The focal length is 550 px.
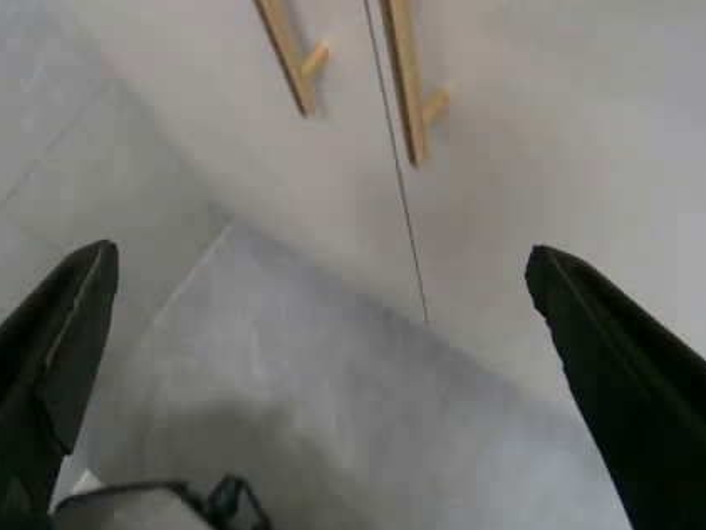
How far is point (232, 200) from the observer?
2.655ft

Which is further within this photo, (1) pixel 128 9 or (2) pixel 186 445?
(2) pixel 186 445

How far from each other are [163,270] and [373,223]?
0.490 metres

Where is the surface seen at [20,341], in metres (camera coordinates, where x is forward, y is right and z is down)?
(0.093, -0.061, 0.014)

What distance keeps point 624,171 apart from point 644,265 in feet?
0.300

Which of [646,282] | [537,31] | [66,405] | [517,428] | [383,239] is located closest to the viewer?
[66,405]

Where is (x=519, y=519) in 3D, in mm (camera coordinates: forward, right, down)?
(731, 213, 330)

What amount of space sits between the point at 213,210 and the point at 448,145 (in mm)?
628

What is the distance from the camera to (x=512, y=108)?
0.288 metres

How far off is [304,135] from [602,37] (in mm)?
266

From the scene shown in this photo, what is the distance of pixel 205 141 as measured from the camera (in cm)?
63.1

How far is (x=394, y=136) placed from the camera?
372 mm

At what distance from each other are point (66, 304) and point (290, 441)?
2.550 ft

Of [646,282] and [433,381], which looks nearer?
[646,282]

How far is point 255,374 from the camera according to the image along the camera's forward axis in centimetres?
87.9

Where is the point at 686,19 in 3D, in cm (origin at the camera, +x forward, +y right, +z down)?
(20.4, 11.5, -8.5)

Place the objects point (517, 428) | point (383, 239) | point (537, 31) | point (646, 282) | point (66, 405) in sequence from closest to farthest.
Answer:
point (66, 405)
point (537, 31)
point (646, 282)
point (383, 239)
point (517, 428)

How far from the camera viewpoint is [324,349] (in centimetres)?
86.8

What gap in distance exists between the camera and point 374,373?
2.748 ft

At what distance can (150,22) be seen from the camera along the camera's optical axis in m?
0.439

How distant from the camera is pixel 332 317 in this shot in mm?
883

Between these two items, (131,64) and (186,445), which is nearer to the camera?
(131,64)

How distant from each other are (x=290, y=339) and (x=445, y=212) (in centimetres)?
51.6
